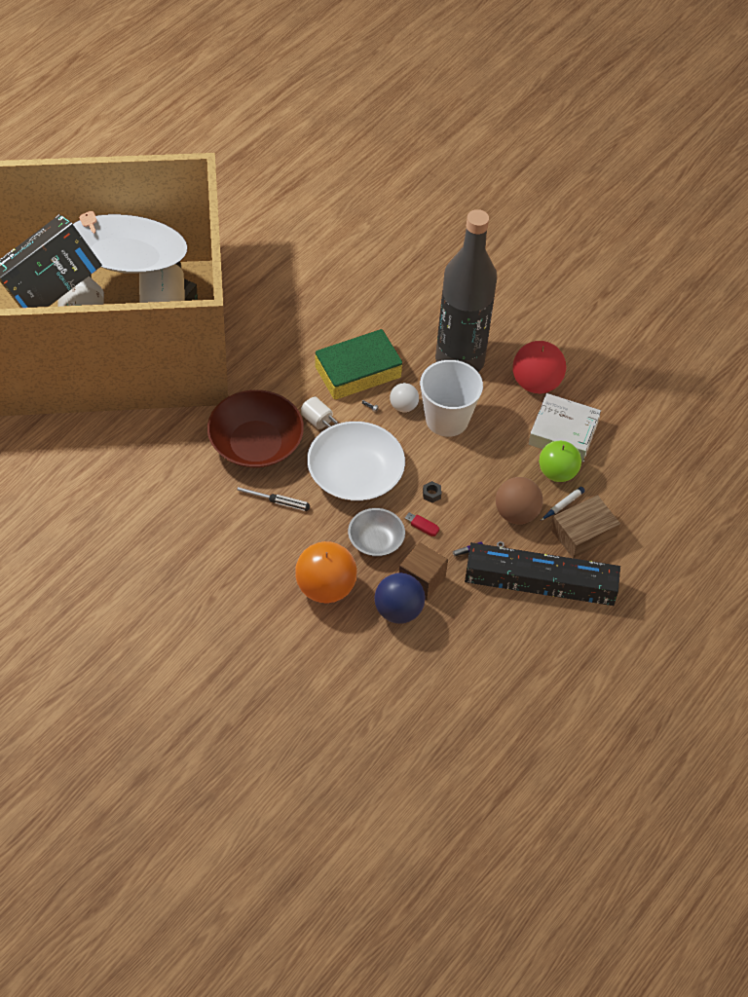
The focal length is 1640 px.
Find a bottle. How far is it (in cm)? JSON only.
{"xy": [467, 298], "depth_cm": 233.7}
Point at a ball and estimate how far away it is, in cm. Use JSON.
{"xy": [519, 500], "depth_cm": 228.2}
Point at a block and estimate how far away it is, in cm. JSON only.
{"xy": [585, 526], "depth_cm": 229.3}
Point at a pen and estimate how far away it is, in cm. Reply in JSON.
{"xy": [564, 502], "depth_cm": 234.5}
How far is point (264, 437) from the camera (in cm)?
239.8
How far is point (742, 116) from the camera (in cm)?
283.8
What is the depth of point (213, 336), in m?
2.305
